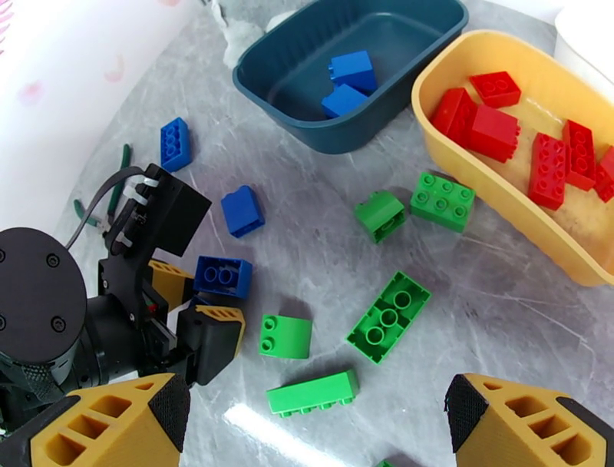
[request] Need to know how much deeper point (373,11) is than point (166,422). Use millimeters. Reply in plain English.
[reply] I'd say 267mm.
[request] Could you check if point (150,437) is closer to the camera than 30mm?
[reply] Nope.
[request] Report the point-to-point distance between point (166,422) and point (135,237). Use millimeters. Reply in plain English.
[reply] I get 134mm.
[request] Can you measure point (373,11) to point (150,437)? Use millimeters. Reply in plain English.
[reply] That's roughly 456mm.
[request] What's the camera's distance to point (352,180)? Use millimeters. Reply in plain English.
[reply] 286mm, roughly.
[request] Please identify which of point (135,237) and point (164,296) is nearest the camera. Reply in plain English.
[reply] The closer one is point (135,237).
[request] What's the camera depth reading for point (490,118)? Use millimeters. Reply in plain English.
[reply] About 229mm.
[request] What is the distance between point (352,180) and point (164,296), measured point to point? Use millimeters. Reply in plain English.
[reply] 193mm or so.
